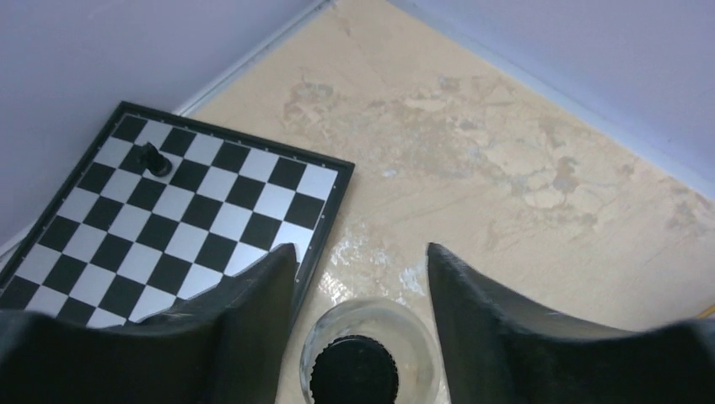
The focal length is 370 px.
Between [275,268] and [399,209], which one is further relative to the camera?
[399,209]

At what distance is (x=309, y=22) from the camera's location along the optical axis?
51.8 centimetres

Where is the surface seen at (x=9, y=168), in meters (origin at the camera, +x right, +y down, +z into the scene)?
(-0.401, -0.043, 0.409)

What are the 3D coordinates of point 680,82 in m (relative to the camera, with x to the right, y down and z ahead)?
(0.318, -0.125, 0.363)

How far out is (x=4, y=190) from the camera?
1.370 ft

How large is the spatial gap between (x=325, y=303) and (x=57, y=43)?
0.381 m

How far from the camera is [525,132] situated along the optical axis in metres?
0.432

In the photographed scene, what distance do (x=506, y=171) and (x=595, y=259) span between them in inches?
5.06

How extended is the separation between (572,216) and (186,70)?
514 millimetres

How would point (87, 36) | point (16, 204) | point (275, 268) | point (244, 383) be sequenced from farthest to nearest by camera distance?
1. point (16, 204)
2. point (87, 36)
3. point (275, 268)
4. point (244, 383)

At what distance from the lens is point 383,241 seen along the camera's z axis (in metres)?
0.391

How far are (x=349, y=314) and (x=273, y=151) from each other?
0.253m

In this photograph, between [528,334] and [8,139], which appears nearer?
[528,334]

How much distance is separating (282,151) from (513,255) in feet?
0.902

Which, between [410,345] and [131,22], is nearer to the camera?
[410,345]

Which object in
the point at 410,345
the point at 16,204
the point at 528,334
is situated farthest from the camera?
the point at 16,204

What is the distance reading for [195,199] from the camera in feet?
1.308

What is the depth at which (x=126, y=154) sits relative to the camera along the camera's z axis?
42.6 centimetres

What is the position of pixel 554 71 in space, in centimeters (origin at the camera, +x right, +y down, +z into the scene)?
(23.6, -16.9, 45.1)

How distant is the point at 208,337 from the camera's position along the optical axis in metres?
0.071

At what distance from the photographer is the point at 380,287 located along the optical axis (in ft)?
1.222

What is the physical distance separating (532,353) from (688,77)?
439 mm

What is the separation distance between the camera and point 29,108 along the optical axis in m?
0.387
